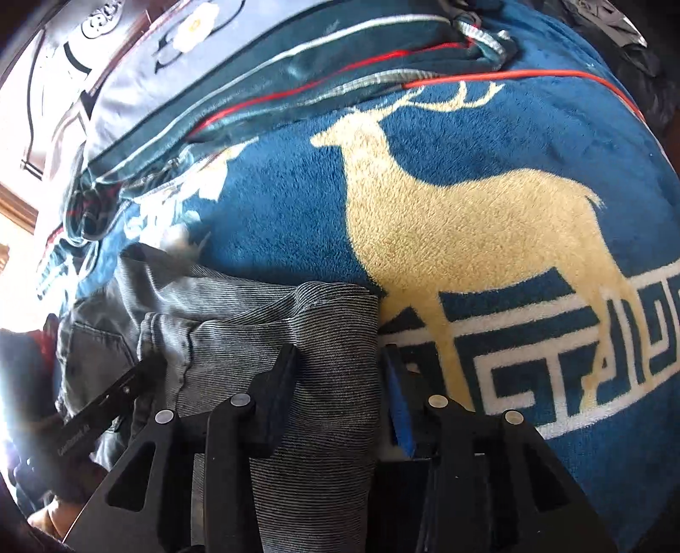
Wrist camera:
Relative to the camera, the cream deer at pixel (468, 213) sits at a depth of 113 mm.
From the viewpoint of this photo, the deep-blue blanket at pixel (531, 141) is 106 mm away.
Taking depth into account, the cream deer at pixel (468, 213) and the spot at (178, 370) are 191 mm apart.
